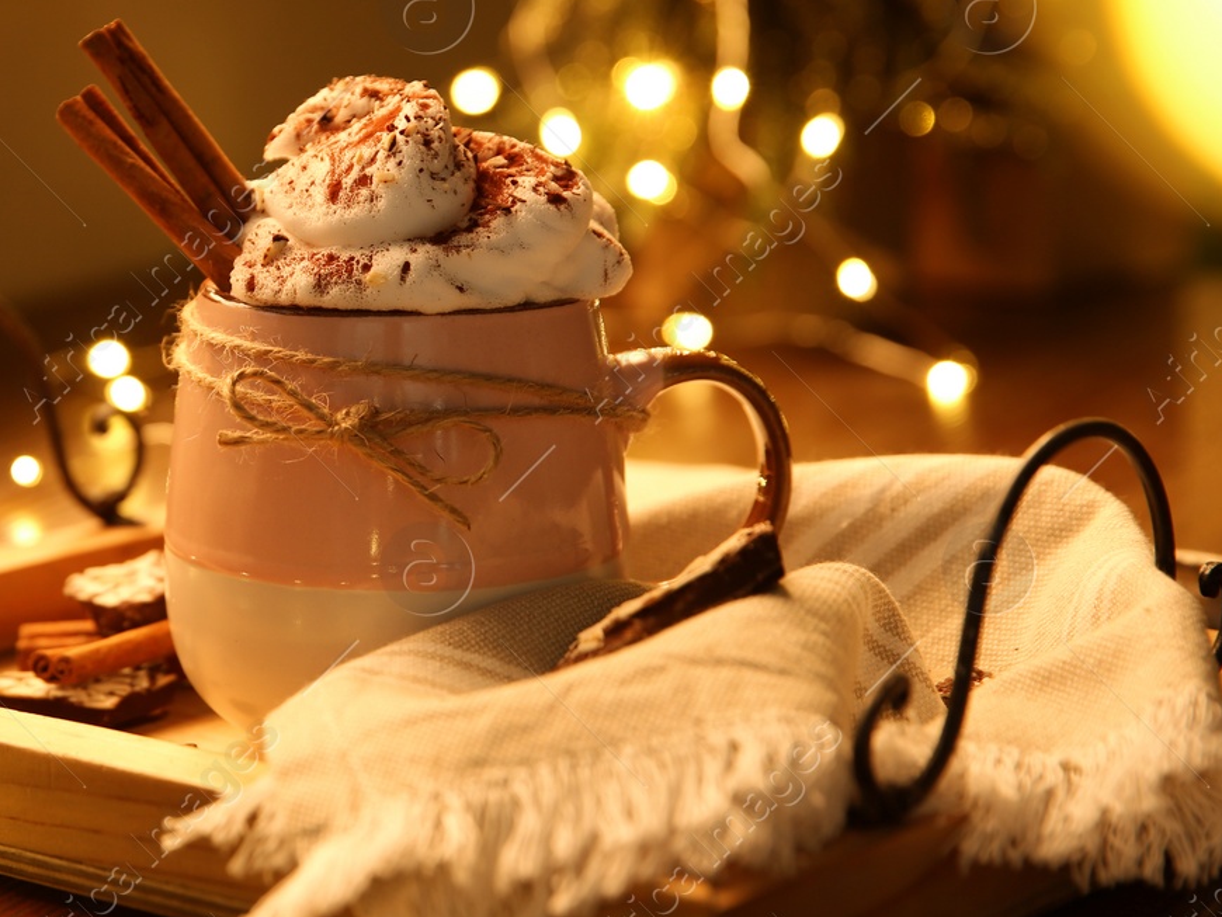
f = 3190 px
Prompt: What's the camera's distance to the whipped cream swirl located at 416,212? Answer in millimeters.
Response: 614

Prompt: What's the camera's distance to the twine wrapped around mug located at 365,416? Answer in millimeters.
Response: 608

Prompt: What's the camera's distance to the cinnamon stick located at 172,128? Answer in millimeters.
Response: 664

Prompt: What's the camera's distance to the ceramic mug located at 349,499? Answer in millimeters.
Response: 618

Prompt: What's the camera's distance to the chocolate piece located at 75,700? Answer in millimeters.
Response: 657

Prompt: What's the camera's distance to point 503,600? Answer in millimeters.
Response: 619

